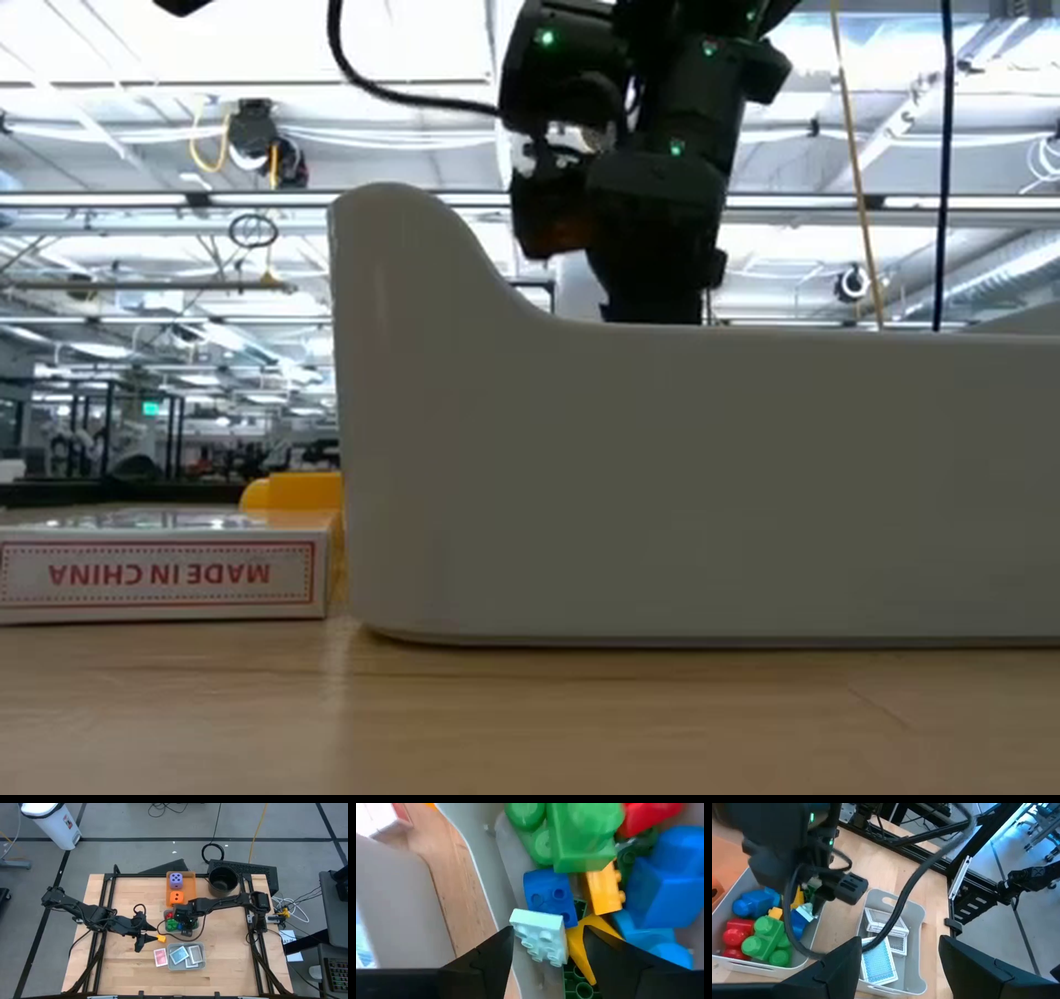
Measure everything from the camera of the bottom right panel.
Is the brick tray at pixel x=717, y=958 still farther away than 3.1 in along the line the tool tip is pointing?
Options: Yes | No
Yes

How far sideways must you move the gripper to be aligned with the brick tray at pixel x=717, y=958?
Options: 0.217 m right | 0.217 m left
0.217 m left

